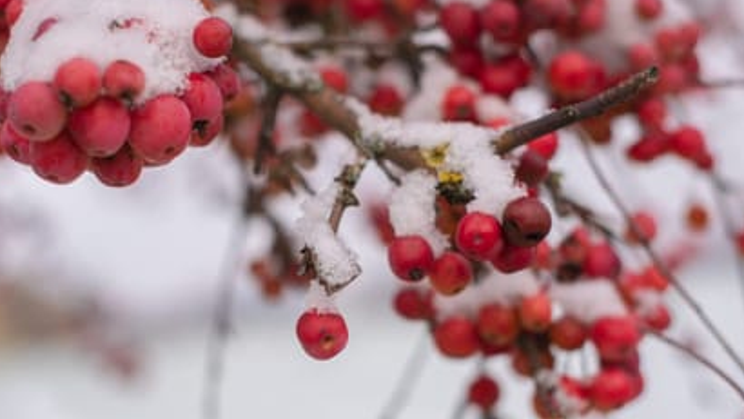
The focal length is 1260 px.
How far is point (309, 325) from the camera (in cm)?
26.0
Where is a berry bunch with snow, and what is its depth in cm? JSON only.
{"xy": [109, 78], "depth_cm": 23.7}
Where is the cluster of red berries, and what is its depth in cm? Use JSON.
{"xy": [113, 115], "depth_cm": 23.8}
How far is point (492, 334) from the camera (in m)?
0.31
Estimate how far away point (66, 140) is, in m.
0.24
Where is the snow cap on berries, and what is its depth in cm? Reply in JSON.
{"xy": [106, 31], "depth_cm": 24.9}
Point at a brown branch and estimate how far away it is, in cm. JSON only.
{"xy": [407, 155], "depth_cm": 27.6}
